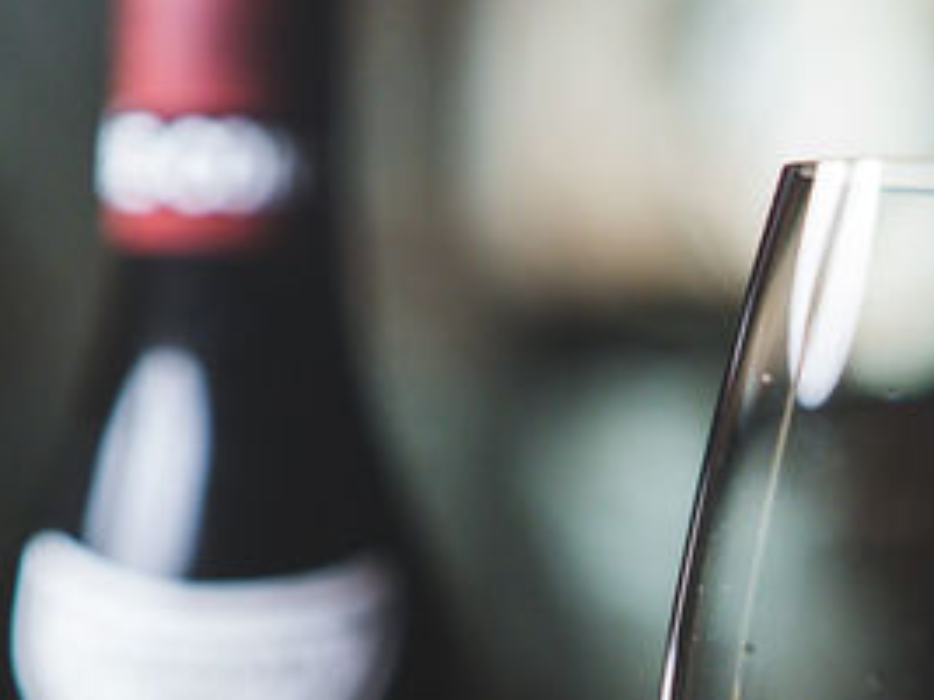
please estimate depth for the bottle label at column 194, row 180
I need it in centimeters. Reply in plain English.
The bottle label at column 194, row 180 sits 44.1 centimeters from the camera.
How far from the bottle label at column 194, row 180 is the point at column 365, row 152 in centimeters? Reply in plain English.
The Euclidean distance from the point at column 365, row 152 to the bottle label at column 194, row 180 measures 5.0 centimeters.
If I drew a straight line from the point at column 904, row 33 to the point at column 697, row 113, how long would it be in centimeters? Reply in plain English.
The distance from the point at column 904, row 33 to the point at column 697, row 113 is 4.1 centimeters.
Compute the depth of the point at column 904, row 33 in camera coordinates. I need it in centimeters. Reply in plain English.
From where the picture was taken, the point at column 904, row 33 is about 43.0 centimeters away.
